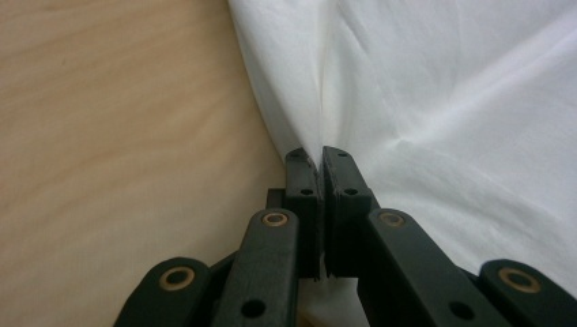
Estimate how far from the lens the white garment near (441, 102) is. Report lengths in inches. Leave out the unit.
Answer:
5.7
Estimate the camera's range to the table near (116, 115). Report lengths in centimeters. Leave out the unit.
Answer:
12.6
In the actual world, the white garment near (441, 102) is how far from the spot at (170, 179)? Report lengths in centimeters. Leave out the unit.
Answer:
13.0
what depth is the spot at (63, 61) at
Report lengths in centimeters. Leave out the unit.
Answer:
13.8
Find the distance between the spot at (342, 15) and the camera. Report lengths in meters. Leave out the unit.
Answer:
0.160
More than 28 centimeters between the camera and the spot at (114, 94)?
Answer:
No
